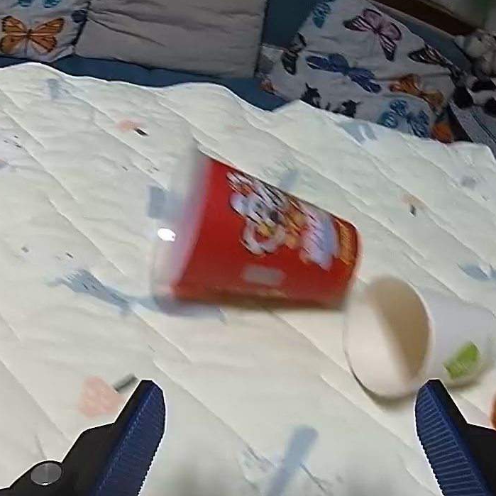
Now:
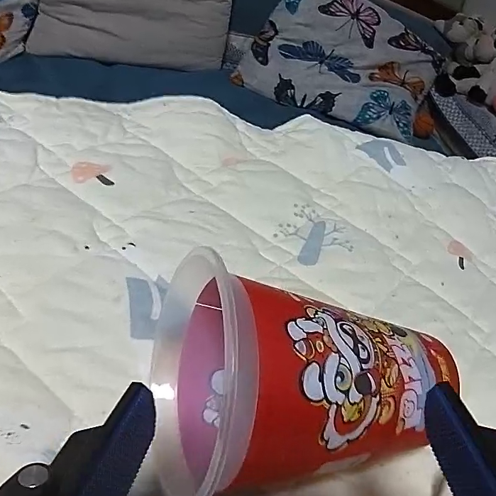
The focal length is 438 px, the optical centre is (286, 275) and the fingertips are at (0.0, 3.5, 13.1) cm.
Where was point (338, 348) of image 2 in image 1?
[259, 193]
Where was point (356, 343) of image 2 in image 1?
[275, 196]
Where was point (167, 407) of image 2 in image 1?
[160, 240]
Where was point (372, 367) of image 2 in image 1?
[283, 210]
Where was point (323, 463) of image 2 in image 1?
[246, 264]
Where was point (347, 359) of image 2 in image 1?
[265, 200]
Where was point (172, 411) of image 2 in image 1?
[168, 246]
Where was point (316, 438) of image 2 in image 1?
[239, 238]
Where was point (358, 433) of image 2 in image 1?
[271, 248]
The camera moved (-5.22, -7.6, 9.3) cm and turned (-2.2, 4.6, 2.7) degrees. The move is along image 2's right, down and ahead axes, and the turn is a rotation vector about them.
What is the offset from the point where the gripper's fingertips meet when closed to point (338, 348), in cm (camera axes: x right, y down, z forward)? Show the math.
Match in image 1: (259, 193)
Lens distortion: small
Corrected for the turn = (259, 193) rotated by (2.2, -4.6, -2.7) degrees = (219, 177)
Parallax in y = 177 - 348 = -171 px
Pixels from centre = 177 - 275 = -98 px
Depth = (focal length * move down - pixels from centre * move ahead) / parallax = (438 * (-7.6) - (-98) * 9.3) / (-171) = (-3328.8 - (-911.4)) / (-171) = -2417.4 / (-171) = 14.1 cm
Right of the camera = (x - centre x) * depth / focal length = (338 - 286) * 14.1 / 438 = 1.7 cm
Down from the camera = (y - centre y) * depth / focal length = (348 - 275) * 14.1 / 438 = 2.4 cm
Offset = (right, down, depth) - fingertips = (1.7, 2.4, 14.1) - (0.0, 3.5, 13.1) = (1.7, -1.1, 1.0) cm
Between the fingers? maybe
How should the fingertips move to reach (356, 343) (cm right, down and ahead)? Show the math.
Match in image 1: (275, 196)
Lens distortion: small
Corrected for the turn = (275, 196) rotated by (2.2, -4.6, -2.7) degrees = (235, 179)
Parallax in y = 179 - 343 = -164 px
Pixels from centre = 179 - 275 = -96 px
Depth = (focal length * move down - pixels from centre * move ahead) / parallax = (438 * (-7.6) - (-96) * 9.3) / (-164) = (-3328.8 - (-892.8)) / (-164) = -2436 / (-164) = 14.9 cm
Right of the camera = (x - centre x) * depth / focal length = (356 - 286) * 14.9 / 438 = 2.4 cm
Down from the camera = (y - centre y) * depth / focal length = (343 - 275) * 14.9 / 438 = 2.3 cm
Offset = (right, down, depth) - fingertips = (2.4, 2.3, 14.9) - (0.0, 3.5, 13.1) = (2.4, -1.2, 1.8) cm
Between the fingers? no
